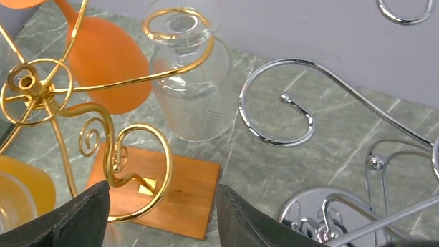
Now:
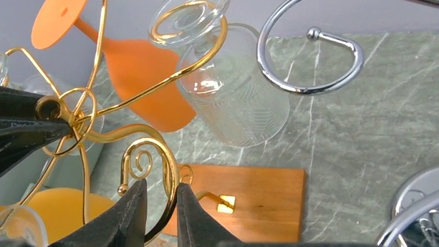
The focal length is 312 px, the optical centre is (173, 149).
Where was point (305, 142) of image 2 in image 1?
[224, 146]
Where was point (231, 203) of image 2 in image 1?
[152, 186]
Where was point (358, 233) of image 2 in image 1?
hidden
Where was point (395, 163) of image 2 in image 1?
[289, 179]
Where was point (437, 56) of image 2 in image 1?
[334, 101]
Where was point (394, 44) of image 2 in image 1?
[308, 81]
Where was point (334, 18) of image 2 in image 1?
[270, 45]
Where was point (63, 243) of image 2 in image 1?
on the gripper
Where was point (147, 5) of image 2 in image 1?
out of view
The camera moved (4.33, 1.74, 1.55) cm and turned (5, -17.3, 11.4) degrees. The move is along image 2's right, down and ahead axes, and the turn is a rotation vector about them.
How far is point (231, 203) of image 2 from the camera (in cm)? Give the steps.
Match in image 1: (152, 186)
Lens distortion: small
Corrected for the turn = (152, 186) rotated by (-5, 17.3, -11.4) degrees = (258, 209)
Shift in x = 258 − 231 = 27 px
Pixels from centre = 258 − 173 = 85 px
Depth = (focal length × move right − pixels from centre × move ahead) ÷ shift = (312 × 4.33 − 85 × 1.55) ÷ 27 = (1350.96 − 131.75) ÷ 27 = 1219.21 ÷ 27 = 45.2 cm
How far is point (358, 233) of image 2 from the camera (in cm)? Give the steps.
Match in image 1: hidden, so can't triangulate
Depth by eye ≈ 37.8 cm
